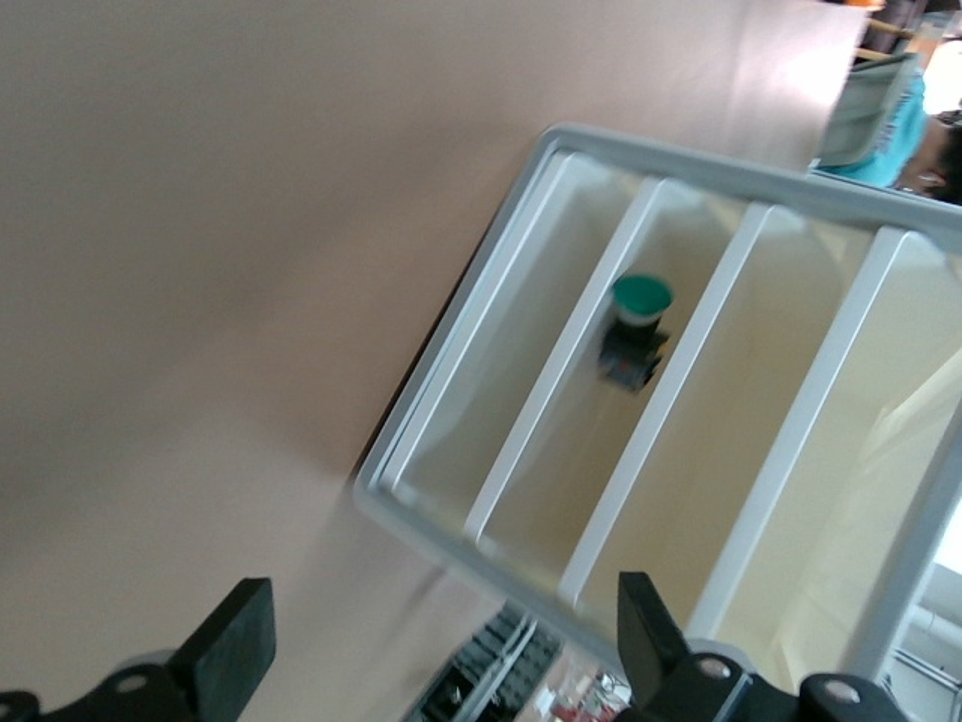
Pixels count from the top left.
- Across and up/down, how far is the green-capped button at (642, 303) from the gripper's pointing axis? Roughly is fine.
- right: 11 cm, up: 8 cm
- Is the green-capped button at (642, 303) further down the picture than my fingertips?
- no
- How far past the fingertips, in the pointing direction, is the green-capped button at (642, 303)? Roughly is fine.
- around 22 cm
